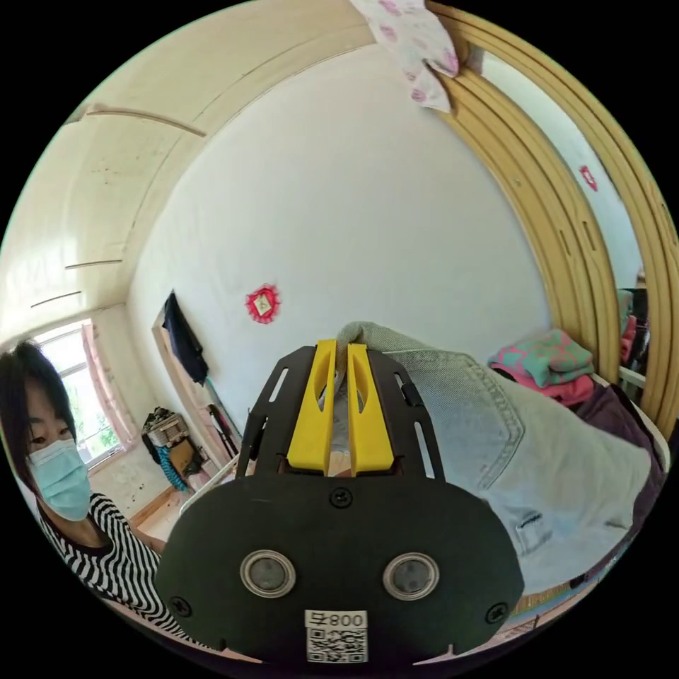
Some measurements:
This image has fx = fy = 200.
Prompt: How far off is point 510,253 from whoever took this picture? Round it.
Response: 25 inches

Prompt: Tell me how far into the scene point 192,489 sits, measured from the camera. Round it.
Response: 80 inches

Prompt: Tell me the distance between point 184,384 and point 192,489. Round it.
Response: 67 inches

